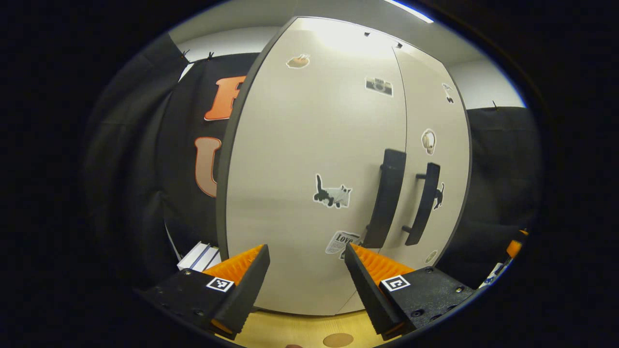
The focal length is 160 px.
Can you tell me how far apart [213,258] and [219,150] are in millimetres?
487

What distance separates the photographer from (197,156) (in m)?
0.561

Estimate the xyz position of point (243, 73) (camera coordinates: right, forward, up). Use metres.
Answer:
(-0.333, 0.562, 0.595)

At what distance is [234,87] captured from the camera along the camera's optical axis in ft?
1.838

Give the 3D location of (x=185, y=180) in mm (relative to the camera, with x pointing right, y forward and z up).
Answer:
(-582, 563, -19)

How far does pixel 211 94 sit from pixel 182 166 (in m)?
0.428

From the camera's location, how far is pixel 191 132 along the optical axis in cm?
54.6

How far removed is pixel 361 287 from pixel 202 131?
0.776 meters

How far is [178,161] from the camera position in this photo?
1.760ft

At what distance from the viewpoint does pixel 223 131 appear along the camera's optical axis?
1.872 ft

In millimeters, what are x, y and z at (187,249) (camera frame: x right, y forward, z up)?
(-666, 561, -455)

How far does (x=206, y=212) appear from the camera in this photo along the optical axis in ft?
1.957

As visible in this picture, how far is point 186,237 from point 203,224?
0.573ft

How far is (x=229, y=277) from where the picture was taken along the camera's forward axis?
7.4cm

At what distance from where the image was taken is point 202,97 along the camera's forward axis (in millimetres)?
539

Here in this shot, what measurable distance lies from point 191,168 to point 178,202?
20.8cm

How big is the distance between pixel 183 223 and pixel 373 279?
865 mm

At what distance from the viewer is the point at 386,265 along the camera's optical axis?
0.090 m
